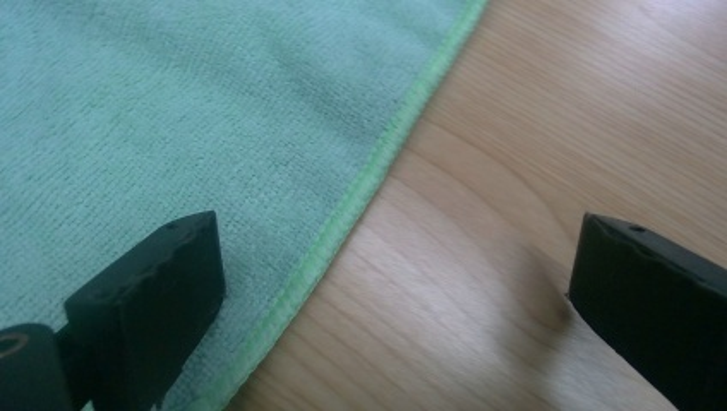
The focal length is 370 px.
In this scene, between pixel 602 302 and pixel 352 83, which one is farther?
pixel 352 83

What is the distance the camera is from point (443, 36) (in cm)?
13.7

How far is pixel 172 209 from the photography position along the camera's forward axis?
0.09m

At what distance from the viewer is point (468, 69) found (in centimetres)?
13.1

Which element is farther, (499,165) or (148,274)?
(499,165)

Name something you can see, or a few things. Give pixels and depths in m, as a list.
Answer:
- stitched hem (360, 194): 0.111 m

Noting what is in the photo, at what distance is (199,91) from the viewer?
11.8 cm

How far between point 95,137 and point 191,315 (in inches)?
2.65

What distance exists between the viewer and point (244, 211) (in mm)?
97

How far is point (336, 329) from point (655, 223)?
3.91 inches

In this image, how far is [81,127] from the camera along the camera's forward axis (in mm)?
115

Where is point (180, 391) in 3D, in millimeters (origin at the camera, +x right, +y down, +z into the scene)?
(-38, 39, 77)

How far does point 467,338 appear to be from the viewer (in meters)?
0.10

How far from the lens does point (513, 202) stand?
11.1cm

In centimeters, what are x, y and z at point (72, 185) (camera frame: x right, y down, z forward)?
(-7.9, -0.5, 10.1)

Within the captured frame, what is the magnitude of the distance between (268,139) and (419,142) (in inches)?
1.86

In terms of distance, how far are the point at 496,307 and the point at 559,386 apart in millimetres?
24

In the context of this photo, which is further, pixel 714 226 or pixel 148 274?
pixel 714 226
